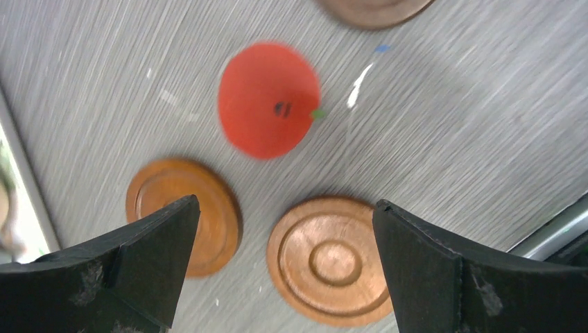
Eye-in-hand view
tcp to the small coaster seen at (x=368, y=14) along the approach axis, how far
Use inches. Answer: Estimated 4.3 in.
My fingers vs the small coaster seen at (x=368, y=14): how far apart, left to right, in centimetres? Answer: Roughly 5.2 cm to the right.
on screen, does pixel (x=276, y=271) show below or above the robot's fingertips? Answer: Pixel (x=276, y=271) appears below the robot's fingertips in the picture.
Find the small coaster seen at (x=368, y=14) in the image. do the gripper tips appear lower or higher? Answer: The gripper tips are lower in the image.
